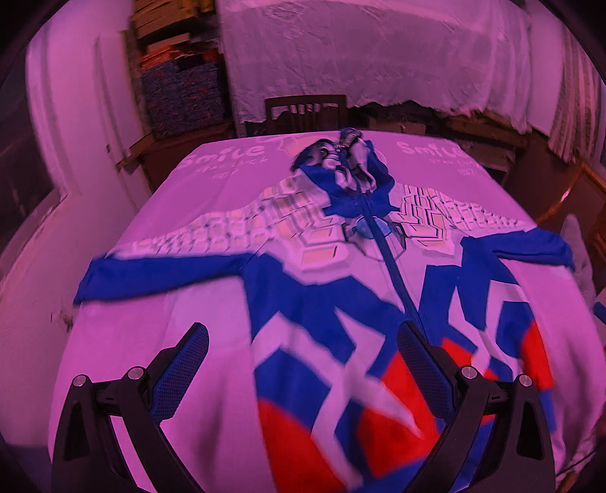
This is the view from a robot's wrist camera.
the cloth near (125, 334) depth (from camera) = 24.6 cm
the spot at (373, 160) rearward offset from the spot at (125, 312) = 10.6 cm
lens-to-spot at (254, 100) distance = 89.6 cm
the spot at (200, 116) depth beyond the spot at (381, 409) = 90.6 cm
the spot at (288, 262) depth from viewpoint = 30.5 cm
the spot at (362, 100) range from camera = 91.6 cm
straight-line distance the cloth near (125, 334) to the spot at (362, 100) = 121.8 cm
